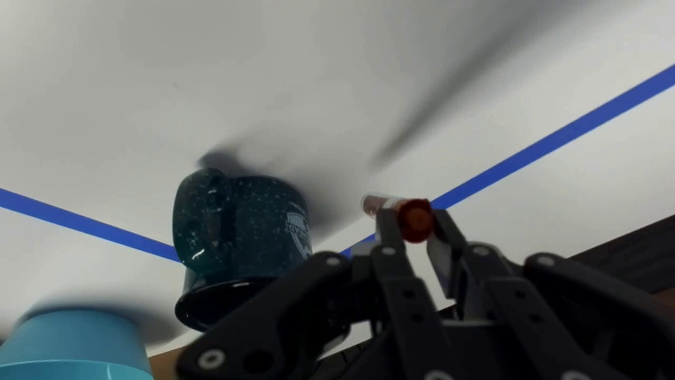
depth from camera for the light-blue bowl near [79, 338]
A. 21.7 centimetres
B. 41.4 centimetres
B
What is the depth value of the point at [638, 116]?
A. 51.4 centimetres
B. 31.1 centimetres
B
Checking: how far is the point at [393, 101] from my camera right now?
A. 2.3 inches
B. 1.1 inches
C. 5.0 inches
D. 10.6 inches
D
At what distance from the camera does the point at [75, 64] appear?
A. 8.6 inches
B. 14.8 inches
A
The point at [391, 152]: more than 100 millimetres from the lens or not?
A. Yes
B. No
A
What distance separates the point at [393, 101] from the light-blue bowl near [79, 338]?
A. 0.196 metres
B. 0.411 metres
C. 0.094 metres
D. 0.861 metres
B
